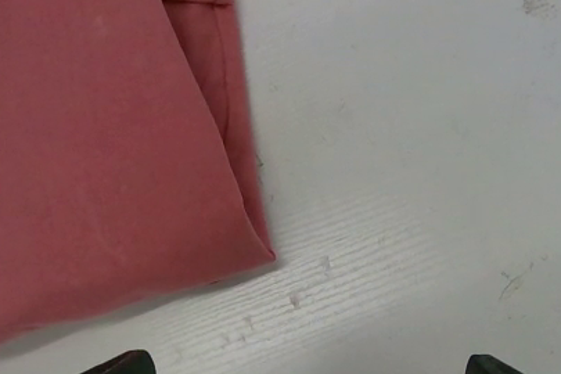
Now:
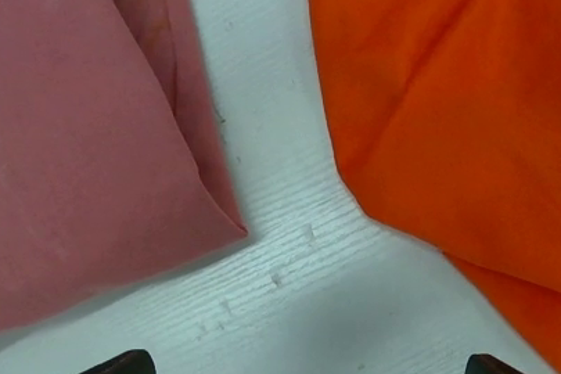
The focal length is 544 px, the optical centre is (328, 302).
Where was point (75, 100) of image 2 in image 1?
[148, 137]
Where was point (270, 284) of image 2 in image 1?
[289, 305]
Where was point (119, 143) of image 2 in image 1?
[180, 174]
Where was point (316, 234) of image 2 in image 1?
[332, 265]
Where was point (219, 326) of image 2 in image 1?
[241, 338]
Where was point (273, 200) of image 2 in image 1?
[298, 233]
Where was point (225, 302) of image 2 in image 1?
[248, 317]
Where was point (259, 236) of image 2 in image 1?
[284, 262]
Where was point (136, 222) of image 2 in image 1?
[186, 238]
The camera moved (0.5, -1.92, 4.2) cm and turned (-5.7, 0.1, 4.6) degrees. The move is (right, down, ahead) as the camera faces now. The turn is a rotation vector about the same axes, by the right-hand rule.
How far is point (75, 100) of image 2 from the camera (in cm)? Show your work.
In image 1: (148, 137)
Lens distortion: small
Corrected for the turn = (148, 137) rotated by (5.7, -0.1, -4.6) degrees = (125, 92)
Shift in x = 125 - 75 = 50 px
Pixels from centre = 125 - 328 = -203 px
Depth = (focal length * move right - pixels from centre * move ahead) / shift = (544 * 0.5 - (-203) * 4.2) / 50 = (272 - (-852.6)) / 50 = 1124.6 / 50 = 22.5 cm
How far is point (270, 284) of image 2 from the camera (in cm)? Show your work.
In image 1: (289, 305)
Lens distortion: small
Corrected for the turn = (289, 305) rotated by (5.7, -0.1, -4.6) degrees = (286, 254)
Shift in y = 254 - 284 = -30 px
Pixels from centre = 254 - 302 = -48 px
Depth = (focal length * move down - pixels from centre * move ahead) / shift = (544 * (-1.92) - (-48) * 4.2) / (-30) = (-1044.48 - (-201.6)) / (-30) = -842.88 / (-30) = 28.1 cm
